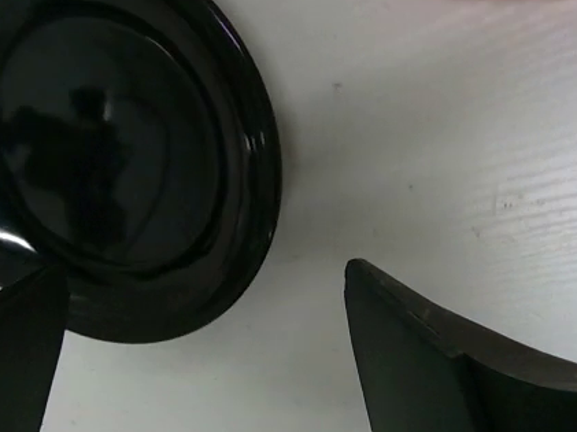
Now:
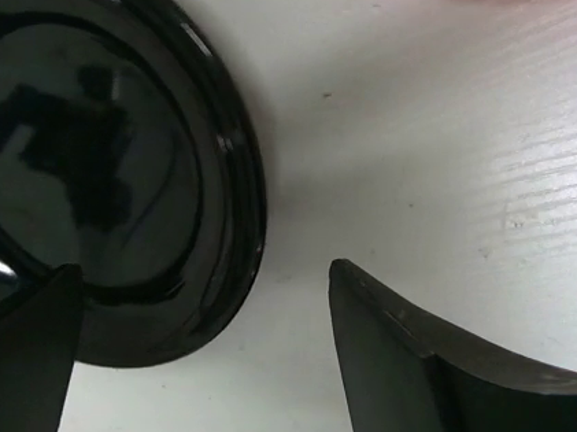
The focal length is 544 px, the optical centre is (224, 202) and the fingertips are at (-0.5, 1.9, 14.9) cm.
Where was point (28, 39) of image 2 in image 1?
[69, 27]
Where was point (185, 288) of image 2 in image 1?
[198, 266]
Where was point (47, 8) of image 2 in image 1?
[88, 1]
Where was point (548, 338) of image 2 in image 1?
[532, 312]
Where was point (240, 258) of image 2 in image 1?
[253, 235]
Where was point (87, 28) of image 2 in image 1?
[127, 20]
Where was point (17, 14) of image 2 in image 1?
[58, 6]
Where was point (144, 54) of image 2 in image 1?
[179, 44]
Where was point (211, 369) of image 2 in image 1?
[214, 350]
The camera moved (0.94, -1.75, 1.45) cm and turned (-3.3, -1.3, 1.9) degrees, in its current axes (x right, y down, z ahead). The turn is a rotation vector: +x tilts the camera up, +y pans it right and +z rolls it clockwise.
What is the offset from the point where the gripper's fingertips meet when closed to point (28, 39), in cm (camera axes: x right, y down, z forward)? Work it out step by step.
In image 1: (69, 27)
Lens distortion: small
Corrected for the turn = (69, 27) rotated by (3.3, 1.3, -1.9) degrees = (73, -2)
Disparity in x = 73 - 28 = 45 px
Pixels from centre = 73 - 224 = -151 px
Depth = (focal length * move right - pixels from centre * move ahead) / disparity = (544 * 0.94 - (-151) * 1.45) / 45 = (511.36 - (-218.95)) / 45 = 730.31 / 45 = 16.2 cm
Right of the camera = (x - centre x) * depth / focal length = (28 - 224) * 16.2 / 544 = -5.8 cm
Down from the camera = (y - centre y) * depth / focal length = (39 - 202) * 16.2 / 544 = -4.9 cm
Offset = (right, down, depth) - fingertips = (-5.8, -4.9, 16.2) - (-0.5, 1.9, 14.9) = (-5.3, -6.8, 1.3) cm
Would the fingertips close on that exact spot? no
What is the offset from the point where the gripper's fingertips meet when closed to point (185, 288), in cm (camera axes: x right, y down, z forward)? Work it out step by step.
In image 1: (198, 266)
Lens distortion: small
Corrected for the turn = (198, 266) rotated by (3.3, 1.3, -1.9) degrees = (212, 235)
Disparity in y = 235 - 288 = -53 px
Pixels from centre = 235 - 202 = 33 px
Depth = (focal length * move down - pixels from centre * move ahead) / disparity = (544 * (-1.75) - 33 * 1.45) / (-53) = (-952 - 47.85) / (-53) = -999.85 / (-53) = 18.9 cm
Right of the camera = (x - centre x) * depth / focal length = (185 - 224) * 18.9 / 544 = -1.4 cm
Down from the camera = (y - centre y) * depth / focal length = (288 - 202) * 18.9 / 544 = 3.0 cm
Offset = (right, down, depth) - fingertips = (-1.4, 3.0, 18.9) - (-0.5, 1.9, 14.9) = (-0.9, 1.1, 4.0) cm
Would the fingertips close on that exact spot? no
